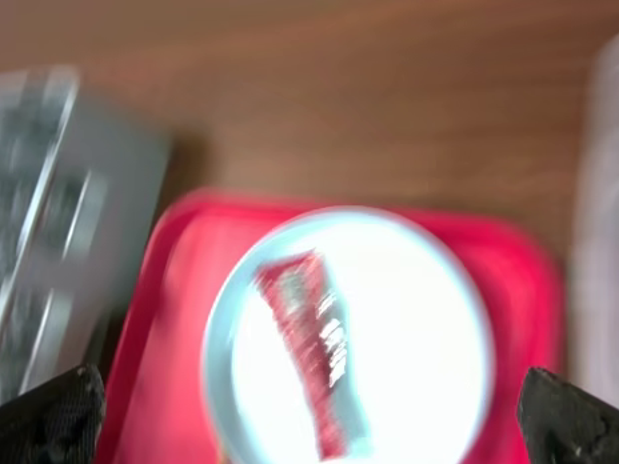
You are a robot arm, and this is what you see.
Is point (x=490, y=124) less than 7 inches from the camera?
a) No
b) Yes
a)
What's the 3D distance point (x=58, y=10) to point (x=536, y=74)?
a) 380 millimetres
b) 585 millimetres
b)
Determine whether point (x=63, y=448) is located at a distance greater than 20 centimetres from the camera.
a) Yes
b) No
b)
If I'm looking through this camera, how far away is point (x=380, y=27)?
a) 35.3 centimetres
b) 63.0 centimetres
a)
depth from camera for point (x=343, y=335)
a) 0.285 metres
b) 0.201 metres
a)
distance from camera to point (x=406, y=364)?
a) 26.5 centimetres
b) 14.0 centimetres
a)
